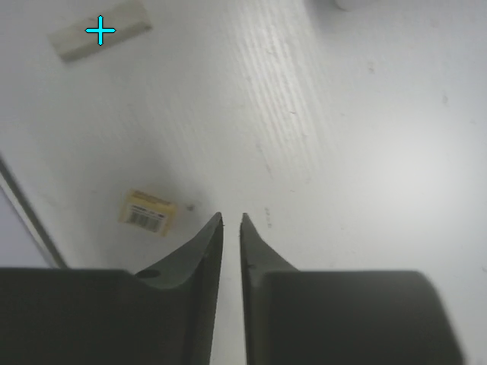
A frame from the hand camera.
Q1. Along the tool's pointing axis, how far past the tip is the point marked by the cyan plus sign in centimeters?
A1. approximately 8.6 cm

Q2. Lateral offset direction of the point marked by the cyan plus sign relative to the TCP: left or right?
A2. left

